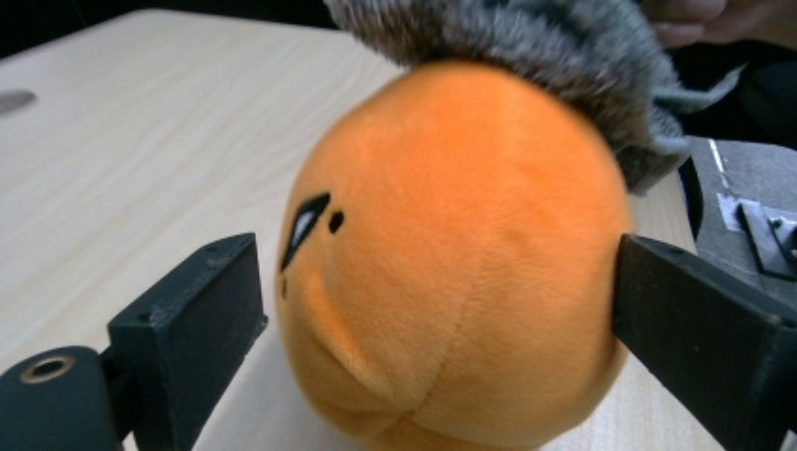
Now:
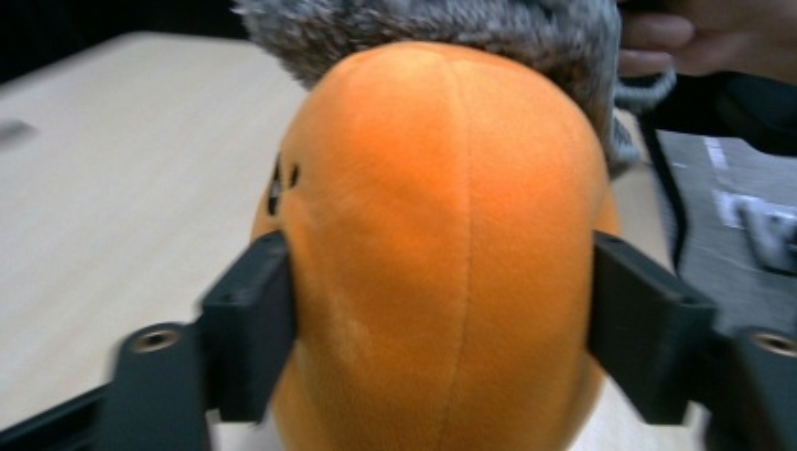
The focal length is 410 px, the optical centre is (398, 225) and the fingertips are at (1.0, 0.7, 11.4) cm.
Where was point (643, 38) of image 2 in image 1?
[677, 11]
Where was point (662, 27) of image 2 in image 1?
[696, 1]
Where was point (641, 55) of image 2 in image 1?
[674, 28]
